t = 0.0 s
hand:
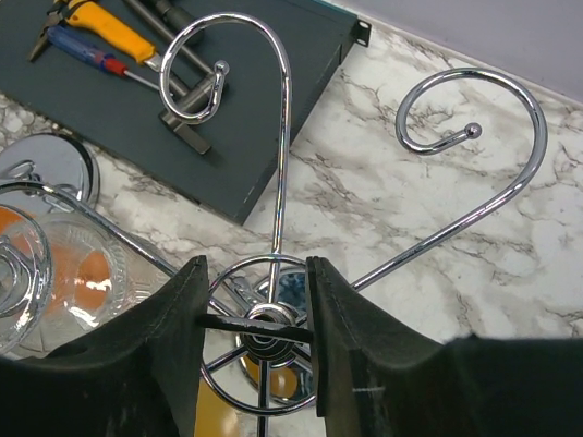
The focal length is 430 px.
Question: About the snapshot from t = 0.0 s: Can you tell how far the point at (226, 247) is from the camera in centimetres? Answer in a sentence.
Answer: The depth is 49.4 cm.

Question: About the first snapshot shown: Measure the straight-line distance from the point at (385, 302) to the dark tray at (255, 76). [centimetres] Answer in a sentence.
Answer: They're about 29.6 cm apart.

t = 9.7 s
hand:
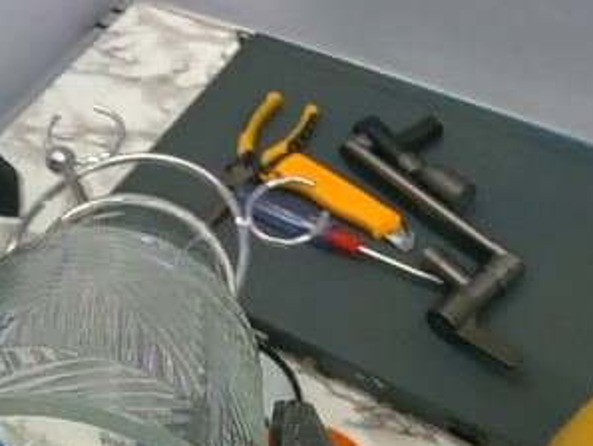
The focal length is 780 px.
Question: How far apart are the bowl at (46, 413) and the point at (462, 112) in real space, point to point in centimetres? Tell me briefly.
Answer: Somewhere around 66.3 cm.

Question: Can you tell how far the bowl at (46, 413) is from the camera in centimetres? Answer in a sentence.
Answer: Its depth is about 10.4 cm.

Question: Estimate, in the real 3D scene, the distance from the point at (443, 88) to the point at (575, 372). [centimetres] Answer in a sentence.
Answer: I'd say 35.6 cm.

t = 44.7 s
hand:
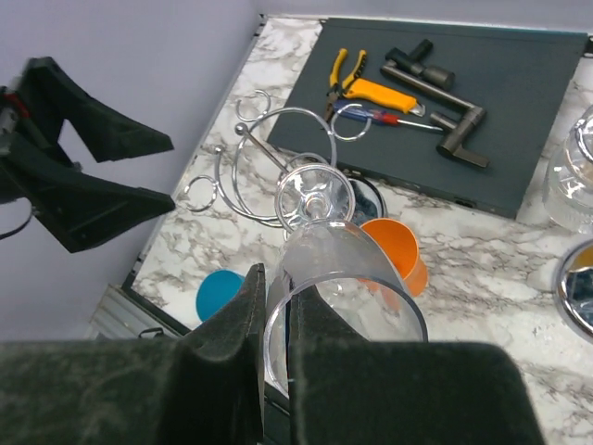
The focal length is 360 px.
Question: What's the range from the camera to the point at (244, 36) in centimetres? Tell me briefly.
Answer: Somewhere near 89.3 cm.

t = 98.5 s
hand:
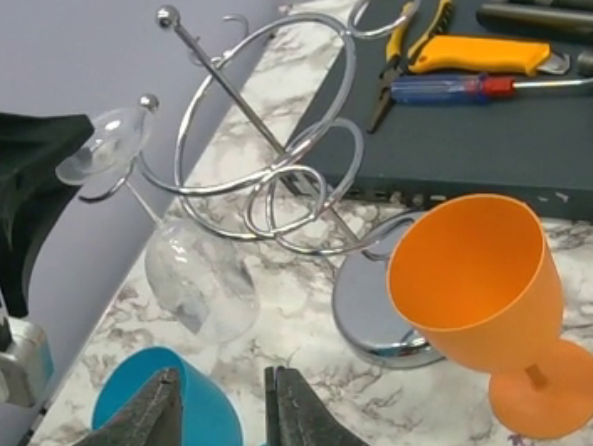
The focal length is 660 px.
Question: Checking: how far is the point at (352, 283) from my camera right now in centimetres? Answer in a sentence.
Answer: The depth is 57.7 cm.

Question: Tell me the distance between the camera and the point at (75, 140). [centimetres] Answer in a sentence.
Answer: The camera is 38.5 cm from the point at (75, 140).

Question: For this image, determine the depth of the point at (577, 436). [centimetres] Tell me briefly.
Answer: Looks like 42.4 cm.

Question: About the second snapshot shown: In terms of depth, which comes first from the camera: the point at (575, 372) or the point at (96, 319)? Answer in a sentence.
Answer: The point at (96, 319) is closer.

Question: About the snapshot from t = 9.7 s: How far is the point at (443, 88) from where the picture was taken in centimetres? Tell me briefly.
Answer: 81.2 cm, roughly.

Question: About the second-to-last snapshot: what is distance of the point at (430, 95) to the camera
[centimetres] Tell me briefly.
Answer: About 57.4 cm.

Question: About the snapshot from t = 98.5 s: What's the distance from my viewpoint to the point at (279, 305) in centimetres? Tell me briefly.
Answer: Around 63.6 cm.

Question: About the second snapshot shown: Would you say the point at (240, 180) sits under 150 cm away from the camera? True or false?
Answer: true

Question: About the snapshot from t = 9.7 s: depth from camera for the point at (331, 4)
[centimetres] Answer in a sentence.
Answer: Its depth is about 81.7 cm.

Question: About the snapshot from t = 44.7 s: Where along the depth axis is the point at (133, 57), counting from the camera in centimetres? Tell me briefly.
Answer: Close to 68.9 cm.

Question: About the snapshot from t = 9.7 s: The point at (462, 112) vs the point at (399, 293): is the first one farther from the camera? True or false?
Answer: true

